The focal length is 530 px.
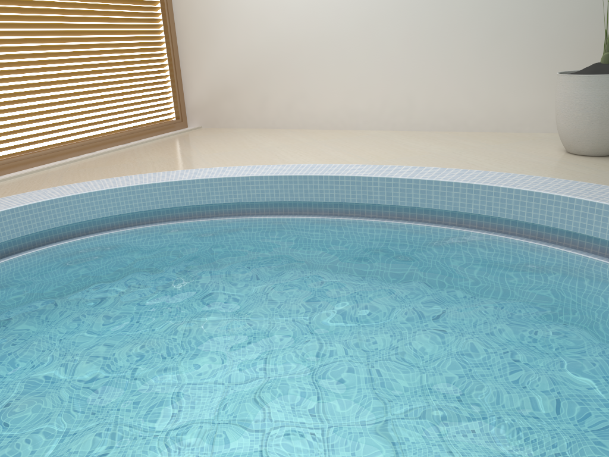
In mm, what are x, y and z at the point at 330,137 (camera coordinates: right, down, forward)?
(290, -995, 5787)

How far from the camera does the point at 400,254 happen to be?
3.20 metres

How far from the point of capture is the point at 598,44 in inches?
193

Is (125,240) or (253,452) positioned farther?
(125,240)

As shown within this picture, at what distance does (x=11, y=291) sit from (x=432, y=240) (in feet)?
8.33

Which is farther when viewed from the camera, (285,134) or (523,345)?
(285,134)

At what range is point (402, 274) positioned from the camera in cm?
294

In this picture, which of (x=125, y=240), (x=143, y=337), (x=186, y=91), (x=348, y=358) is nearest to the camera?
(x=348, y=358)

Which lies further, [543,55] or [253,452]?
[543,55]

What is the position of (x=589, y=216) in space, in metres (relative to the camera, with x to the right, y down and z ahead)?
(1.59, -0.06, 2.95)

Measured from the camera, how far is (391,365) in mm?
2121

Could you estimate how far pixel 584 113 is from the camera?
4.09m

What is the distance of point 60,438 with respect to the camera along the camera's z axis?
182cm

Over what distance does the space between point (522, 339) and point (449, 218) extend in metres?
1.52

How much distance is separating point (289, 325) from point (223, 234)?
1.43m

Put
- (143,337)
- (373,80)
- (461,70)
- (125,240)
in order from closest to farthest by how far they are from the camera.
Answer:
(143,337) < (125,240) < (461,70) < (373,80)

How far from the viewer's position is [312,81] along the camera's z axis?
6.22 meters

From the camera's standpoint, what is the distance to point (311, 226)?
3799 millimetres

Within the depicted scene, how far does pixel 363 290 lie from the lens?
9.10 feet

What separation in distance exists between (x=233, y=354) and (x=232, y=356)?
0.4 inches

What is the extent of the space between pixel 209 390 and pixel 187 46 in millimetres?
5724

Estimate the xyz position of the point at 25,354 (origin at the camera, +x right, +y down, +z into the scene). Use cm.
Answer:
(-125, 56, 236)

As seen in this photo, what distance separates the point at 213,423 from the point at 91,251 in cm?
211
